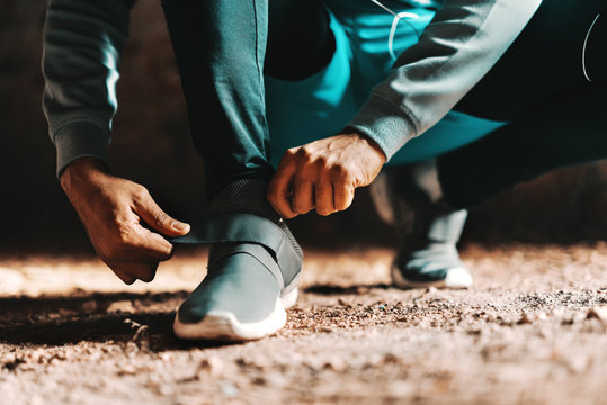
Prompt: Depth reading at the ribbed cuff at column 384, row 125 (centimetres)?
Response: About 104.7 centimeters from the camera.

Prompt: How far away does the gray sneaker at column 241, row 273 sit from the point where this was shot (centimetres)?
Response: 100.7 centimeters, roughly.

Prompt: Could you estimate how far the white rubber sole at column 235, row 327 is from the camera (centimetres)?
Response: About 94.9 centimeters.

